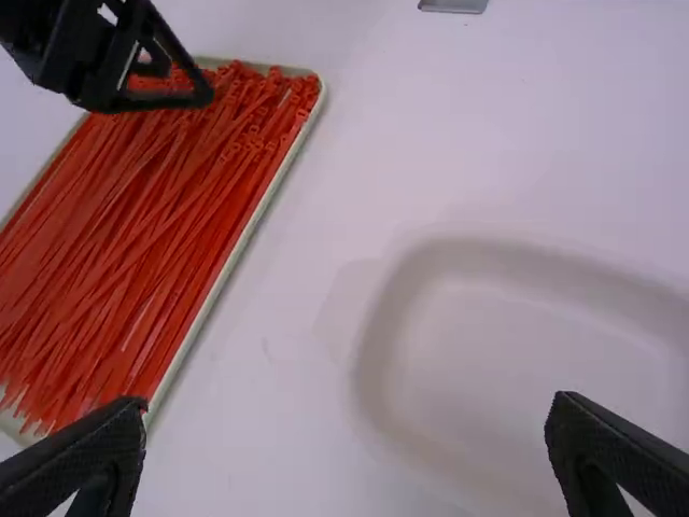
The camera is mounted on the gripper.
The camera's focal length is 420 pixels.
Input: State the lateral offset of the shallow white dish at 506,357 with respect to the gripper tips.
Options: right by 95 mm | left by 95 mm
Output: right by 95 mm
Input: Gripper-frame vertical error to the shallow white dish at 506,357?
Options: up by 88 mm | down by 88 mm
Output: down by 88 mm
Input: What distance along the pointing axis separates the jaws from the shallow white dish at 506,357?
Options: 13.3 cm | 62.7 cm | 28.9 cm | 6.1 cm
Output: 13.3 cm
